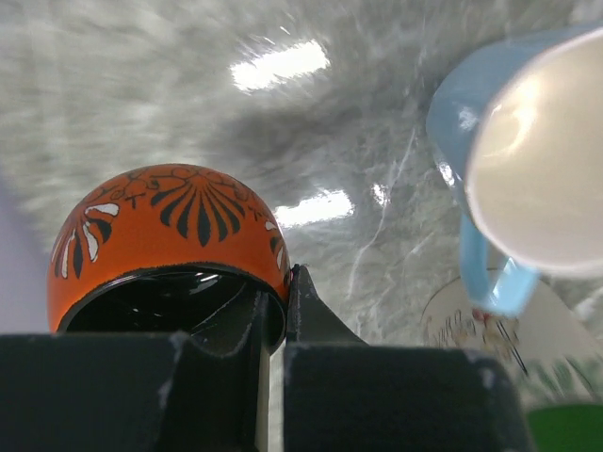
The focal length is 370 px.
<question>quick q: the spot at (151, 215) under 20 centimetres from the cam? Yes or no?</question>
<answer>yes</answer>
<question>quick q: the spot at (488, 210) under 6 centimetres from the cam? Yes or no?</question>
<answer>no</answer>
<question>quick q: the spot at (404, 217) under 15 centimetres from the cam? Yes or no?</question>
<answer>no</answer>
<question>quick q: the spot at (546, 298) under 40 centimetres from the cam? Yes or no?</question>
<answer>yes</answer>
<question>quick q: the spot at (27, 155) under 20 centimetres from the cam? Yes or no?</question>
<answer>no</answer>
